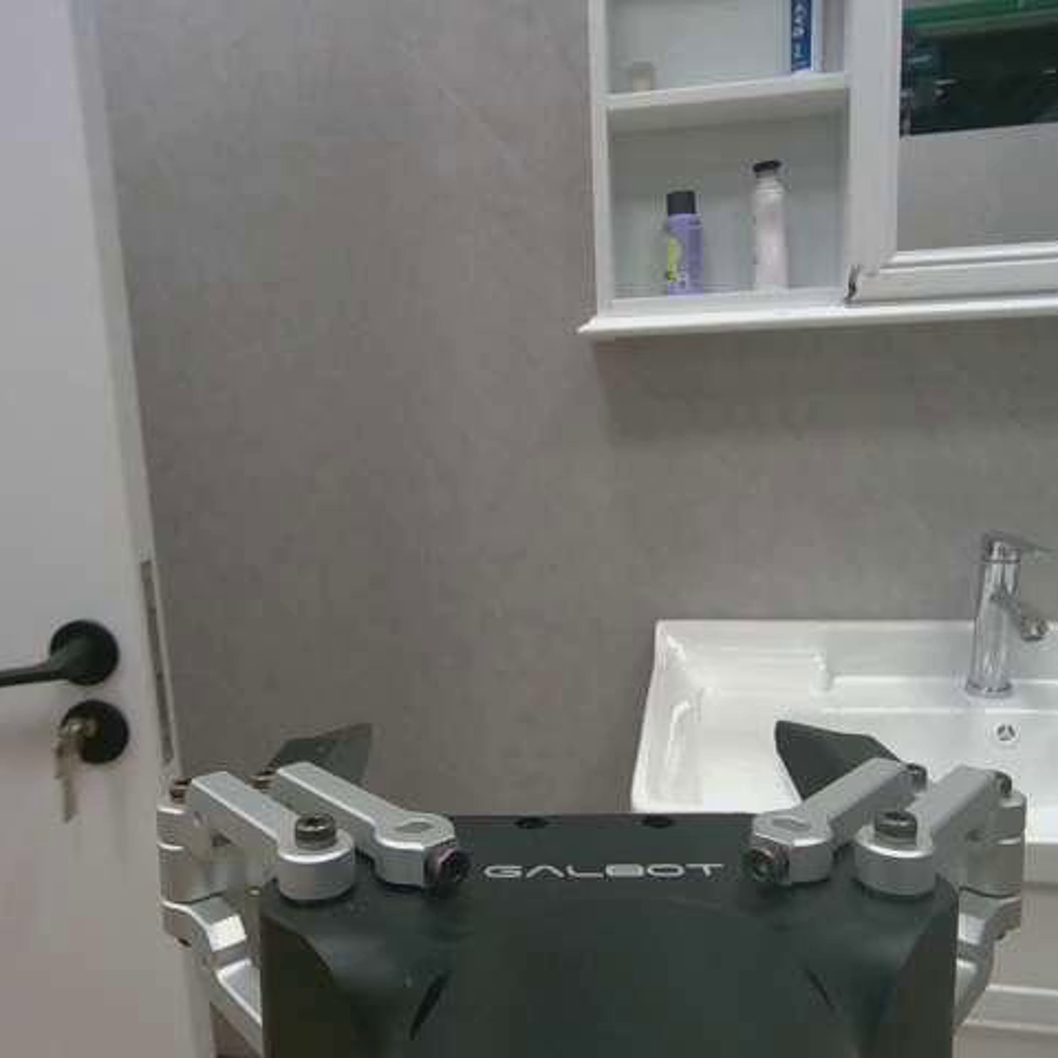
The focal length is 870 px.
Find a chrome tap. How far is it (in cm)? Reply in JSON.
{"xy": [999, 616], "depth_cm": 99.8}
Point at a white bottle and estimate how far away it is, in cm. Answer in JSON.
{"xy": [770, 197], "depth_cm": 98.3}
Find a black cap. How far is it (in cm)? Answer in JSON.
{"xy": [682, 199], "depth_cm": 100.1}
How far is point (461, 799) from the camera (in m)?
1.262
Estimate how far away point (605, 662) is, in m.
1.181
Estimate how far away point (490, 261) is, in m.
1.116
